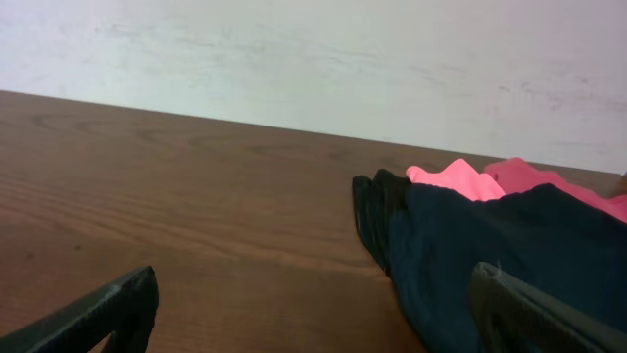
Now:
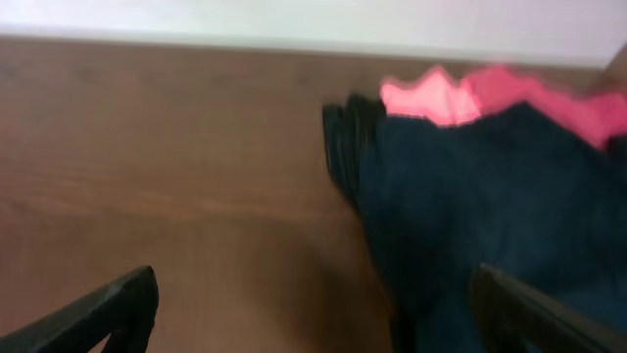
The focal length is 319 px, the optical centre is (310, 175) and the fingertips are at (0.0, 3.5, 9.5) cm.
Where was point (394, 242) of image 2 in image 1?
[427, 295]
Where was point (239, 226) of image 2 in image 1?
[267, 268]
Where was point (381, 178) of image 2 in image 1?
[411, 238]
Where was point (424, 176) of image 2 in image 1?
[455, 239]
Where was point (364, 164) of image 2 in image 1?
[394, 225]
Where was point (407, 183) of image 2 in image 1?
[437, 243]
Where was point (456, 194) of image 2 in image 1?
[489, 256]
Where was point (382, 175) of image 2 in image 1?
[412, 235]
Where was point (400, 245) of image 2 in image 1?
[433, 298]
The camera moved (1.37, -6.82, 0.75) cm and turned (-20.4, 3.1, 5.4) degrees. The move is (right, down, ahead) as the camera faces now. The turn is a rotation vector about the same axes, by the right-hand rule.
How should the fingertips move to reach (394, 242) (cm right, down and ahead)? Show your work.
Match in image 1: (427, 295)
Lens distortion: small
With the camera's turn undone = (427, 295) rotated by (20.4, -3.1, -5.4) degrees = (406, 166)
Parallax in y = 166 - 242 = -76 px
Pixels from centre = 166 - 175 = -9 px
Depth = (focal length × move down - pixels from centre × move ahead) / parallax = (319 × (-6.82) - (-9) × 0.75) / (-76) = (-2175.58 - (-6.75)) / (-76) = -2168.83 / (-76) = 28.5 cm
Right of the camera = (x - centre x) × depth / focal length = (394 - 310) × 28.5 / 319 = 7.5 cm
Down from the camera = (y - centre y) × depth / focal length = (242 - 175) × 28.5 / 319 = 6.0 cm
From the fingertips = (right, down, depth) - fingertips = (7.5, 6.0, 28.5) - (0.0, 3.5, 9.5) = (7.5, 2.5, 19.0) cm
Between the fingers? no
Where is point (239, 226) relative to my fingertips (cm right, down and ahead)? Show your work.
Match in image 1: (267, 268)
Lens distortion: small
With the camera's turn undone = (267, 268) rotated by (20.4, -3.1, -5.4) degrees = (255, 157)
Parallax in y = 157 - 226 = -69 px
Pixels from centre = 157 - 175 = -18 px
Depth = (focal length × move down - pixels from centre × move ahead) / parallax = (319 × (-6.82) - (-18) × 0.75) / (-69) = (-2175.58 - (-13.5)) / (-69) = -2162.08 / (-69) = 31.3 cm
Right of the camera = (x - centre x) × depth / focal length = (239 - 310) × 31.3 / 319 = -7.0 cm
Down from the camera = (y - centre y) × depth / focal length = (226 - 175) × 31.3 / 319 = 5.0 cm
From the fingertips = (right, down, depth) - fingertips = (-7.0, 5.0, 31.3) - (0.0, 3.5, 9.5) = (-7.0, 1.5, 21.8) cm
Between the fingers? no
